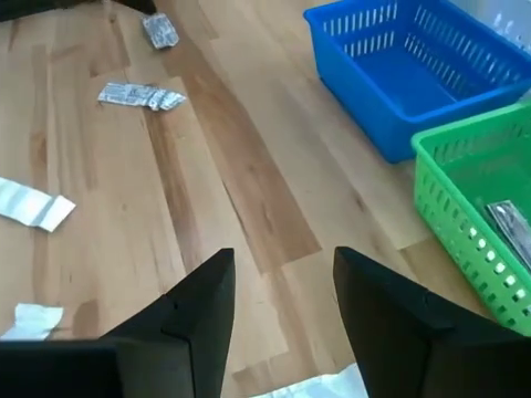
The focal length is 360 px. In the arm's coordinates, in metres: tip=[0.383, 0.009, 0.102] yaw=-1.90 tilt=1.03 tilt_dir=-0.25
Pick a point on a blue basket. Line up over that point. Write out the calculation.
Blue basket: at (419, 70)
Where the gripper would land: (301, 357)
Offset right in the image ≈ 0.127 m
Offset up in the image ≈ 0.242 m
Image right, in the arm's axes = (cos(yaw), sin(yaw)) = (cos(-1.90), sin(-1.90)) = (-0.323, -0.946)
Image up, in the arm's axes = (-sin(yaw), cos(yaw)) = (0.946, -0.323)
Move = offset right · image right + offset up · image up = 0.127 · (-0.323, -0.946) + 0.242 · (0.946, -0.323) = (0.188, -0.198) m
Target = tip + move = (0.383, 0.009) + (0.188, -0.198) = (0.571, -0.189) m
Length of the move = √(0.188² + (-0.198)²) = 0.273 m
Already lined up (within 0.02 m)? 0.273 ≥ 0.02, so no
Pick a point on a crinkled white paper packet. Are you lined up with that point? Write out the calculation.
Crinkled white paper packet: at (11, 199)
Where the gripper would land: (301, 357)
Offset right in the image ≈ -0.214 m
Offset up in the image ≈ 0.116 m
Image right, in the arm's axes = (cos(yaw), sin(yaw)) = (cos(-1.90), sin(-1.90)) = (-0.323, -0.946)
Image up, in the arm's axes = (-sin(yaw), cos(yaw)) = (0.946, -0.323)
Move = offset right · image right + offset up · image up = -0.214 · (-0.323, -0.946) + 0.116 · (0.946, -0.323) = (0.179, 0.165) m
Target = tip + move = (0.383, 0.009) + (0.179, 0.165) = (0.562, 0.174) m
Length of the move = √(0.179² + 0.165²) = 0.243 m
Lined up (within 0.02 m)? 0.243 ≥ 0.02, so no
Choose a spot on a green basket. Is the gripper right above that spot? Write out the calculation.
Green basket: at (518, 154)
Where the gripper would land: (301, 357)
Offset right in the image ≈ 0.158 m
Offset up in the image ≈ 0.123 m
Image right, in the arm's axes = (cos(yaw), sin(yaw)) = (cos(-1.90), sin(-1.90)) = (-0.323, -0.946)
Image up, in the arm's axes = (-sin(yaw), cos(yaw)) = (0.946, -0.323)
Move = offset right · image right + offset up · image up = 0.158 · (-0.323, -0.946) + 0.123 · (0.946, -0.323) = (0.065, -0.189) m
Target = tip + move = (0.383, 0.009) + (0.065, -0.189) = (0.448, -0.180) m
Length of the move = √(0.065² + (-0.189)²) = 0.200 m
Lined up (within 0.02 m)? 0.200 ≥ 0.02, so no
